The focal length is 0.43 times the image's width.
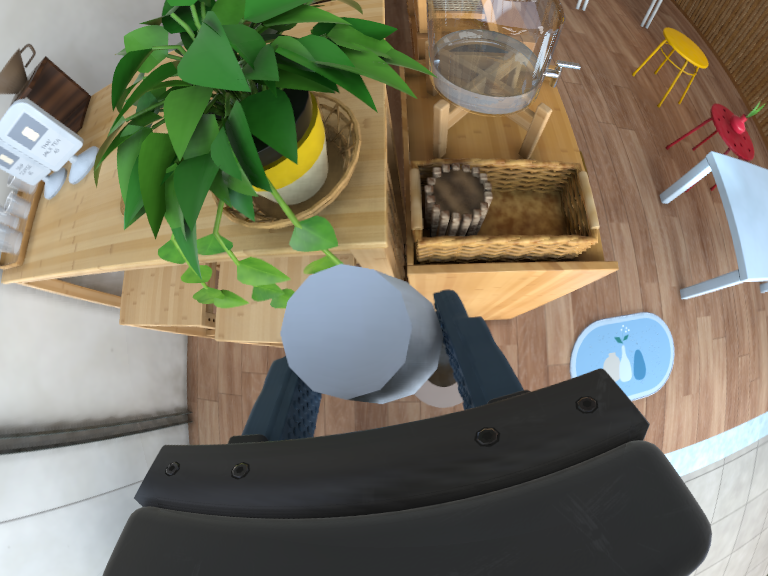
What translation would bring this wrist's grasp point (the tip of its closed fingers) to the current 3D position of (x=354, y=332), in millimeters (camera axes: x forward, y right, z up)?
(-72, -5, 6)

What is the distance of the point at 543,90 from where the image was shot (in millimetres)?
618

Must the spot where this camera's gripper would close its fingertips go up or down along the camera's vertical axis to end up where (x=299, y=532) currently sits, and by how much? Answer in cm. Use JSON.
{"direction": "down", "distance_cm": 2.3}

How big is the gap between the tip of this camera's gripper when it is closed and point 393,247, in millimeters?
602

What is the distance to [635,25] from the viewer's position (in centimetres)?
155.0

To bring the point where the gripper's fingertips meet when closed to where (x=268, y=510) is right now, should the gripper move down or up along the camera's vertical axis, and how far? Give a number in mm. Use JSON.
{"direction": "down", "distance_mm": 23}

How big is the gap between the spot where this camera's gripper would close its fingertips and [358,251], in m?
0.264

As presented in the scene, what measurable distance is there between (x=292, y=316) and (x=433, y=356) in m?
0.056

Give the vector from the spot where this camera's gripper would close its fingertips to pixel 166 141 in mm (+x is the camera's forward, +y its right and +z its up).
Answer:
(32, -153, 121)

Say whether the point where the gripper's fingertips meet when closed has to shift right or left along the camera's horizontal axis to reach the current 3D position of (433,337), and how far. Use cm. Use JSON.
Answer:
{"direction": "right", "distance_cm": 1.9}

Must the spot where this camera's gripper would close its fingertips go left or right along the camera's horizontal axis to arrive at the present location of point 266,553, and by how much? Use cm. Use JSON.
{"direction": "left", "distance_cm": 1.7}

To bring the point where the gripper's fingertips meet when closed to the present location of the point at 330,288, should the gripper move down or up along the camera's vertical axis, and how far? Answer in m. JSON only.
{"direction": "up", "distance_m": 0.017}

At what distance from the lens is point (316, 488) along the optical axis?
0.052 metres

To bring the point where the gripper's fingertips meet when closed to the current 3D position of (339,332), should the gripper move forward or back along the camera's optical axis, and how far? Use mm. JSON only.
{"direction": "back", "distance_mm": 71}

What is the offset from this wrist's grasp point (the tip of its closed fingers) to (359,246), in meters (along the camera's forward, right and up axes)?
(0.205, -0.024, 0.062)

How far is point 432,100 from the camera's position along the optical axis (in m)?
0.639

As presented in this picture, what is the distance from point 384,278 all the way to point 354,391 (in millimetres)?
29

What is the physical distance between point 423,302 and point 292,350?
0.049m

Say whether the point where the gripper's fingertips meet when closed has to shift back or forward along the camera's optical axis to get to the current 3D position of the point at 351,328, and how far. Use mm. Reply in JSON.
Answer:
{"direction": "back", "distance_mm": 72}

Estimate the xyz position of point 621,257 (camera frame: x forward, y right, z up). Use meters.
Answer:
(1.257, 1.103, 0.142)
